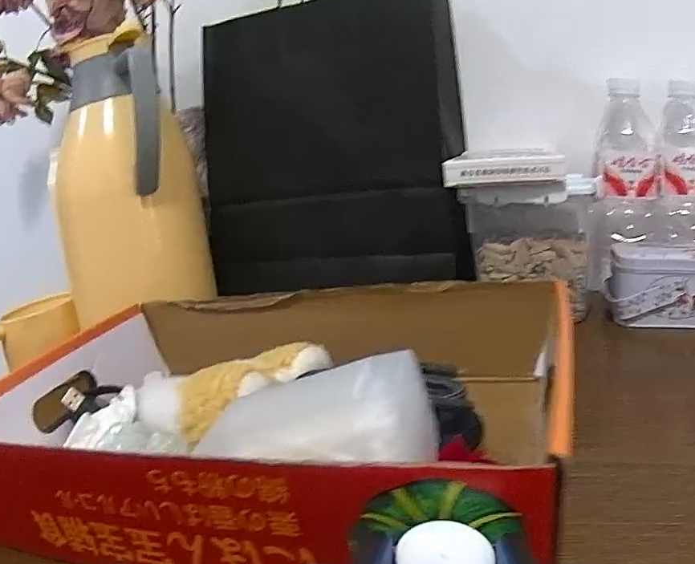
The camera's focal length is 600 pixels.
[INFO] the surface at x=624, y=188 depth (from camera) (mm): 522
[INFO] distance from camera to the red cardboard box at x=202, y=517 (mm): 202
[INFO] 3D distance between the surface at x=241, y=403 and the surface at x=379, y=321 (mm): 182
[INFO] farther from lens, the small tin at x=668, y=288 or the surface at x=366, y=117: surface at x=366, y=117
